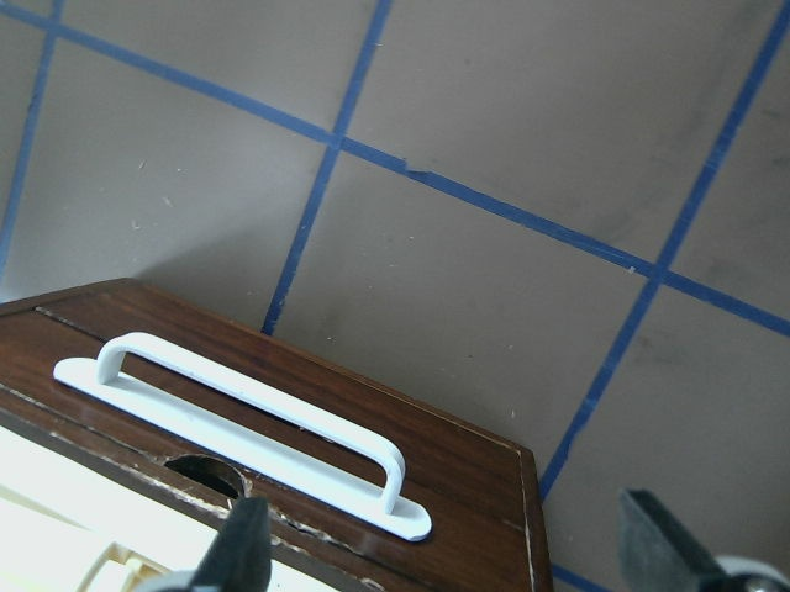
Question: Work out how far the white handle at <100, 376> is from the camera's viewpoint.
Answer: 29.2 centimetres

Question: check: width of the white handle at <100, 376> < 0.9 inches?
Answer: No

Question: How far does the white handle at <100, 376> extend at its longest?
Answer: 16.5 centimetres

